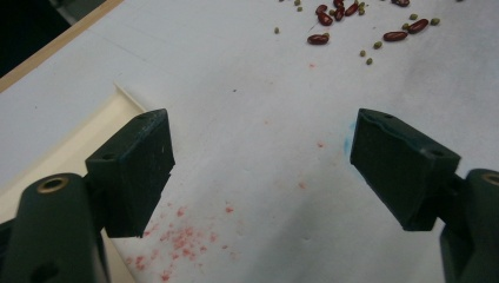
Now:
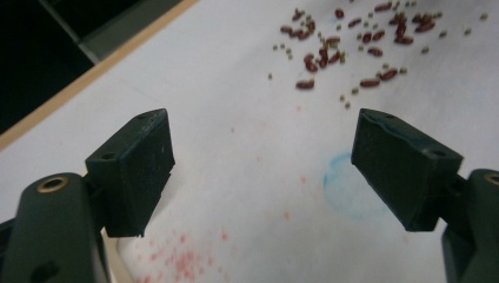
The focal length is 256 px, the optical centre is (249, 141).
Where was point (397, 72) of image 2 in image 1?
[427, 23]
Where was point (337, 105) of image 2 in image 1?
[357, 61]
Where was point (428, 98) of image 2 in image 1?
[466, 52]
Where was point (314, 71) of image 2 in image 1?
[329, 24]
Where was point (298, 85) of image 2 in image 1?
[310, 40]
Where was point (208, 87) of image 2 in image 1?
[205, 44]
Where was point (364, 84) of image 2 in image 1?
[388, 37]
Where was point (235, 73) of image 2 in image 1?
[236, 28]
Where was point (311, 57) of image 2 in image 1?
[324, 8]
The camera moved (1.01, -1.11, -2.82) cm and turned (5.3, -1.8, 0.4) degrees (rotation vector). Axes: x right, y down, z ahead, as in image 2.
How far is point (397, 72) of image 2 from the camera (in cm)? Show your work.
Same point in image 1: (427, 23)
Lens distortion: small
Corrected for the turn = (427, 23) rotated by (-5.3, 1.8, -0.4) degrees = (431, 47)
Parallax in x = 431 - 397 = 34 px
Pixels from centre = 431 - 249 = 182 px
Depth = (focal length * move right - pixels from centre * move ahead) / parallax = (256 * 1.01 - 182 * (-2.82)) / 34 = (258.56 - (-513.24)) / 34 = 771.8 / 34 = 22.7 cm
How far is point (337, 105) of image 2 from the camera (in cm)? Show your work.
Same point in image 1: (357, 61)
Lens distortion: small
Corrected for the turn = (357, 61) rotated by (-5.3, 1.8, -0.4) degrees = (363, 85)
Parallax in x = 363 - 337 = 26 px
Pixels from centre = 363 - 249 = 114 px
Depth = (focal length * move right - pixels from centre * move ahead) / parallax = (256 * 1.01 - 114 * (-2.82)) / 26 = (258.56 - (-321.48)) / 26 = 580.04 / 26 = 22.3 cm
